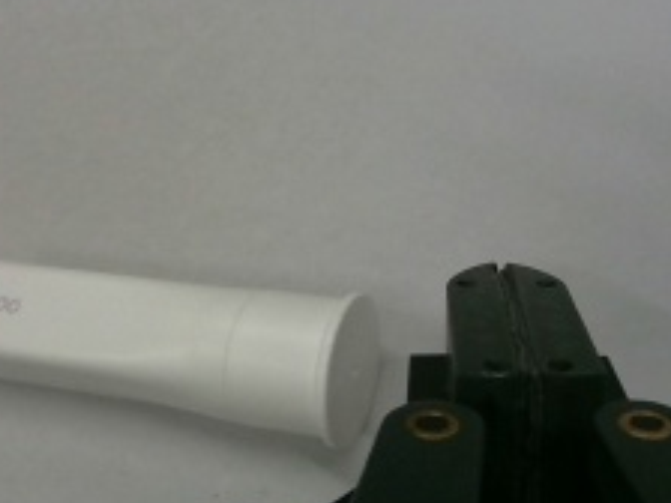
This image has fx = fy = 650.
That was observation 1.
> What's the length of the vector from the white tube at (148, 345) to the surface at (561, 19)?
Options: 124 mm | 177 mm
124 mm
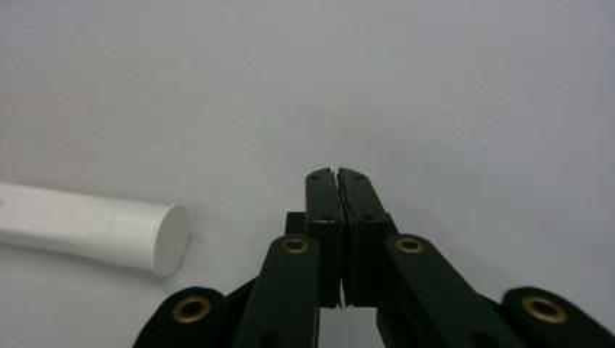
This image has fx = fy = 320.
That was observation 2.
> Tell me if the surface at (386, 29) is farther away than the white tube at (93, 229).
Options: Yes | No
Yes
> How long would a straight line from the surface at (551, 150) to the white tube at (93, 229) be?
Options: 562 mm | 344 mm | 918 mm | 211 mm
211 mm
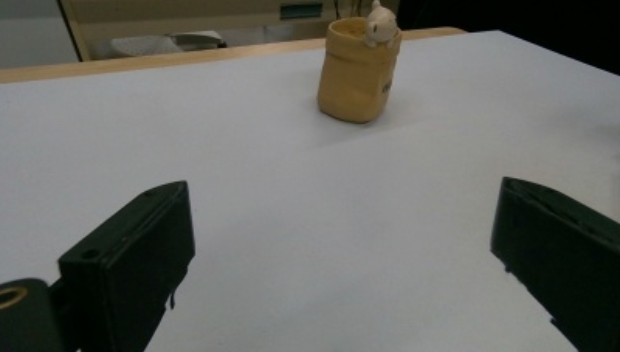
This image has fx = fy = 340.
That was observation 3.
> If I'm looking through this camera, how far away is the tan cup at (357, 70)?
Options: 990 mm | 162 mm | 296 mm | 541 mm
296 mm
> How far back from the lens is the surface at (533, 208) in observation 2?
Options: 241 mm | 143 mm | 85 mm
143 mm
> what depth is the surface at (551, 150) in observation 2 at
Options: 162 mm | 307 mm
162 mm
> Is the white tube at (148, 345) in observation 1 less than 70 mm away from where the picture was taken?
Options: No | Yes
No
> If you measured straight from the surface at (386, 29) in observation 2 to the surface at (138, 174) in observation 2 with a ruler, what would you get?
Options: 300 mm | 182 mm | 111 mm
182 mm
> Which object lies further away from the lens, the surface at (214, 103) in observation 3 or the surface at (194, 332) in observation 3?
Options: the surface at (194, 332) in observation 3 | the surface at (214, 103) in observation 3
the surface at (214, 103) in observation 3
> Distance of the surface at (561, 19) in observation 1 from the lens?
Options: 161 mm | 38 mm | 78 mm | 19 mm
161 mm
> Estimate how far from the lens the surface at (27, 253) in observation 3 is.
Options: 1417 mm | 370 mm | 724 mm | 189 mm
189 mm
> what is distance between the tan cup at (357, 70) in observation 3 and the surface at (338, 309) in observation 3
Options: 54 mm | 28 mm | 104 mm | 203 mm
203 mm
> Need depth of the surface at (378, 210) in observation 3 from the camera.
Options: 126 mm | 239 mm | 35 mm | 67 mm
239 mm
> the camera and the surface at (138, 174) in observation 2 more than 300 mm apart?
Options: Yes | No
No
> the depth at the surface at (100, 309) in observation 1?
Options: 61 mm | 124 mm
124 mm
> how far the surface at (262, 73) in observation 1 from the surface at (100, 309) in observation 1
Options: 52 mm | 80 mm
80 mm
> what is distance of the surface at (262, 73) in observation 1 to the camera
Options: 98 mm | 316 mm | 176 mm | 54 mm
176 mm
